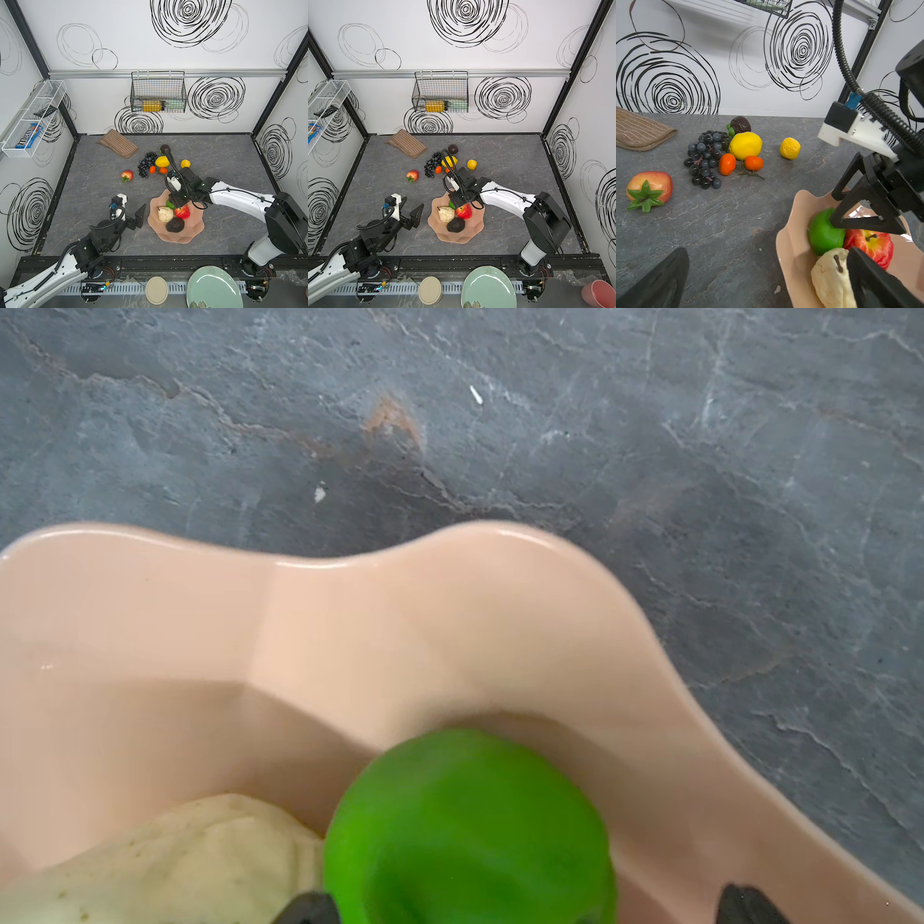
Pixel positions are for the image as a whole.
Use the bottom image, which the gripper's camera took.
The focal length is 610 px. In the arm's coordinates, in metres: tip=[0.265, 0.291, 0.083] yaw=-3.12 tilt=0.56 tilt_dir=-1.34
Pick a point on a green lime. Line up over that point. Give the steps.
Green lime: pixel (470, 880)
Spot straight below the gripper: (520, 907)
Offset right in the picture ≈ -0.009 m
Offset up in the picture ≈ 0.003 m
Picture right, in the arm's axes = (cos(yaw), sin(yaw)) = (cos(-3.12), sin(-3.12)) = (-1.000, -0.022)
Picture up, in the arm's axes = (-sin(yaw), cos(yaw)) = (0.022, -1.000)
Move = offset right × picture right + offset up × picture up = -0.009 × (-1.000, -0.022) + 0.003 × (0.022, -1.000) = (0.009, -0.003) m
New position = tip + move = (0.265, 0.291) + (0.009, -0.003) = (0.274, 0.288) m
Length of the move = √(0.009² + (-0.003)²) = 0.009 m
Lined up before the move (within 0.02 m)? 0.009 < 0.02, so yes
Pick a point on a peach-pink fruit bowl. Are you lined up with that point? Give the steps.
Peach-pink fruit bowl: pixel (145, 634)
Spot straight below the gripper: (520, 907)
Offset right in the picture ≈ -0.083 m
Offset up in the picture ≈ 0.041 m
Picture right, in the arm's axes = (cos(yaw), sin(yaw)) = (cos(-3.12), sin(-3.12)) = (-1.000, -0.022)
Picture up, in the arm's axes = (-sin(yaw), cos(yaw)) = (0.022, -1.000)
Move = offset right × picture right + offset up × picture up = -0.083 × (-1.000, -0.022) + 0.041 × (0.022, -1.000) = (0.084, -0.039) m
New position = tip + move = (0.265, 0.291) + (0.084, -0.039) = (0.349, 0.252) m
Length of the move = √(0.084² + (-0.039)²) = 0.093 m
Lined up (within 0.02 m)? 0.093 ≥ 0.02, so no
